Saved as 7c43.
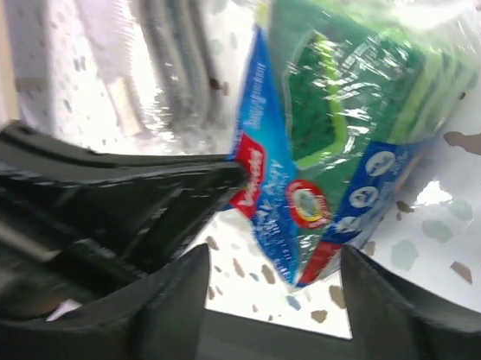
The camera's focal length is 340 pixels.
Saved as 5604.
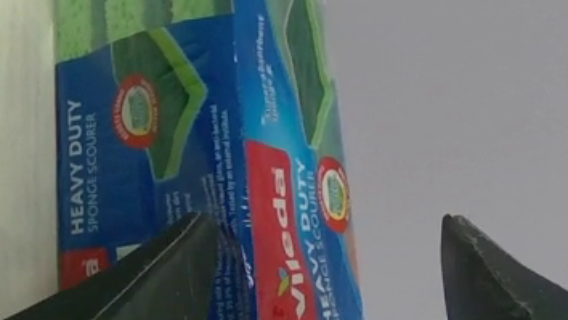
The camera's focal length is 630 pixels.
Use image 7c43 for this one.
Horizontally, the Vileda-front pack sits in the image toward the right.
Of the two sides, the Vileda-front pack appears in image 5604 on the left.
